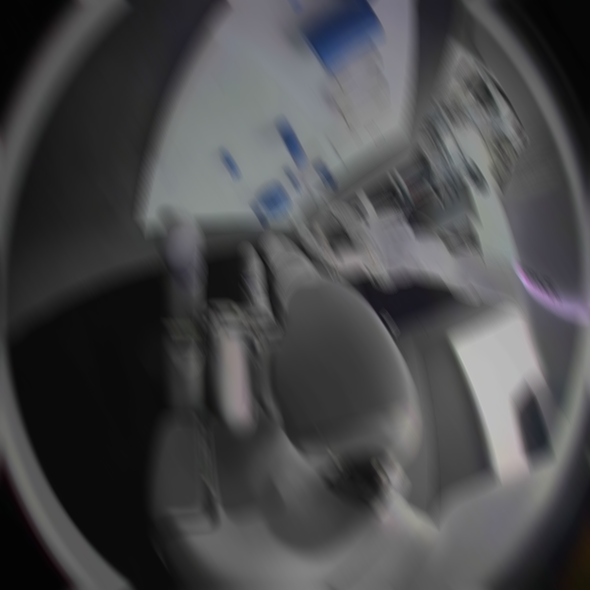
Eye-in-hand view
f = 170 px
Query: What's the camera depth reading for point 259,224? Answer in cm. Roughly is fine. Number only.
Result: 44
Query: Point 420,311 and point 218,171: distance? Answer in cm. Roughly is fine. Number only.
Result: 301
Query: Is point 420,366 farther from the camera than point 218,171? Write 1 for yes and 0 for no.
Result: 1
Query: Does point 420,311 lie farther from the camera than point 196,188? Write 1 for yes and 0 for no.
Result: 1
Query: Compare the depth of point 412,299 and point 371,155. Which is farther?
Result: point 412,299
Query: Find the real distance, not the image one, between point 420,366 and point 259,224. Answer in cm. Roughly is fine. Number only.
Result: 214
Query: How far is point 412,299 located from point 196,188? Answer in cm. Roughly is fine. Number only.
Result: 299
